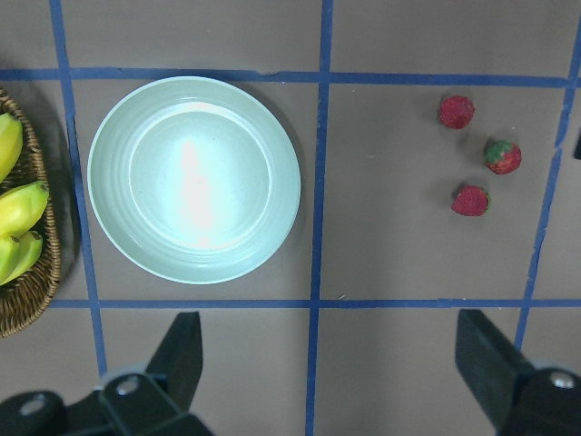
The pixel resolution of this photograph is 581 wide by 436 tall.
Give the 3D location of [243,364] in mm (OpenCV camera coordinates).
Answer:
(-62, 169, 484)

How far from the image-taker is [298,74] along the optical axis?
392 millimetres

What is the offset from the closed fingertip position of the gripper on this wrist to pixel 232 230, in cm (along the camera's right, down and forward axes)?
(-7.7, -2.5, 26.7)

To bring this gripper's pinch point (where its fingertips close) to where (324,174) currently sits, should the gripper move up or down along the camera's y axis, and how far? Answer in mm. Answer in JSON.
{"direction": "up", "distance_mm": 80}

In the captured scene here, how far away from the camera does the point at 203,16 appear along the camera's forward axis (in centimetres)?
37.4

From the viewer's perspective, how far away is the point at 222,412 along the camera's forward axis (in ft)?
1.653

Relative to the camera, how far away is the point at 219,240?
1.405 feet

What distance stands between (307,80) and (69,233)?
28.3 cm

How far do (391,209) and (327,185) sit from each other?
71 mm

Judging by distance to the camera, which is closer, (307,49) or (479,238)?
(307,49)

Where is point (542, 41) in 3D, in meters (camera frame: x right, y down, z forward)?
(0.226, -0.162, 0.390)

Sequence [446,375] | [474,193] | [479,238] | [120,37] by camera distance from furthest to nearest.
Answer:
[446,375] → [479,238] → [474,193] → [120,37]

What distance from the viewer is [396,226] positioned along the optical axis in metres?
0.441

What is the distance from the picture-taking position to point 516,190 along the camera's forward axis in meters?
0.434

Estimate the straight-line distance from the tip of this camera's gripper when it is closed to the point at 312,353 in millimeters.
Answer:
345

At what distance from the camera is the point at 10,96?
0.388 metres

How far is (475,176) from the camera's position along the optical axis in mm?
428

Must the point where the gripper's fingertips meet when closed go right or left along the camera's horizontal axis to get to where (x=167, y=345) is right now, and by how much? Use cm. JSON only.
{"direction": "left", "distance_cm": 4.8}

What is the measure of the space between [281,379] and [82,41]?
40.3cm

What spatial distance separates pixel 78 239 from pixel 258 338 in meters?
0.216

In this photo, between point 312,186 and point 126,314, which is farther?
point 126,314

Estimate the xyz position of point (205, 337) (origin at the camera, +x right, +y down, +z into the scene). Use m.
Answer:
(-0.103, 0.134, 0.472)

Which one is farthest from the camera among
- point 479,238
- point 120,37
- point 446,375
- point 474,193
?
point 446,375

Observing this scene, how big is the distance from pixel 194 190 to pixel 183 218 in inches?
1.22

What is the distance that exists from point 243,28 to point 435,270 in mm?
309

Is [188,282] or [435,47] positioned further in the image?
[188,282]

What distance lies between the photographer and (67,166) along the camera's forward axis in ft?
1.345
